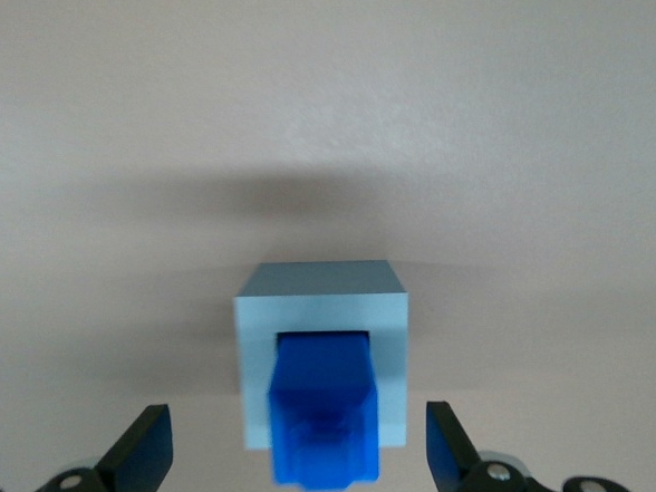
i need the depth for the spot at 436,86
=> Approximately 11.1 in.
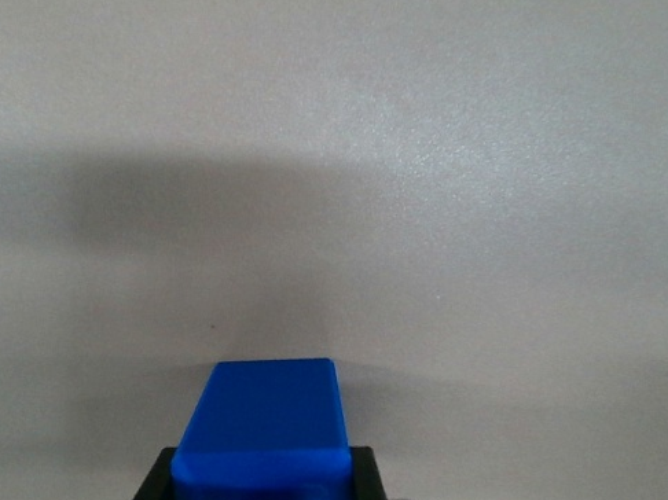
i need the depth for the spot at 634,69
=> Approximately 7.6 in.
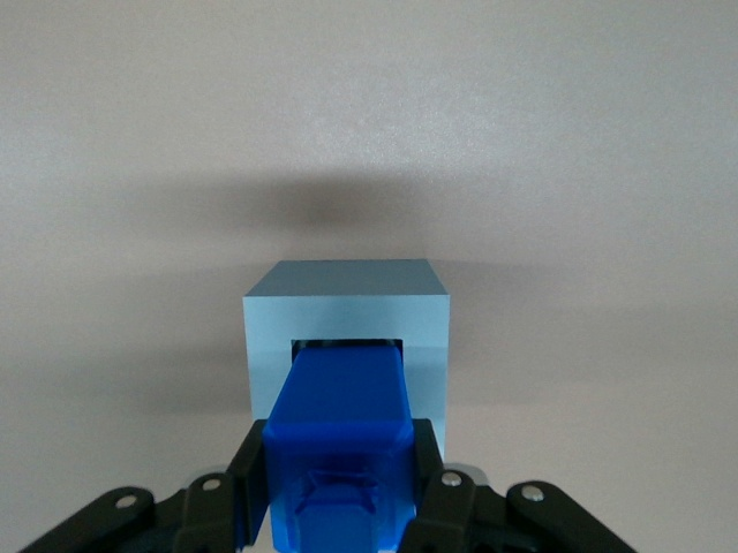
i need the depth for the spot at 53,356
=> Approximately 11.1 in.
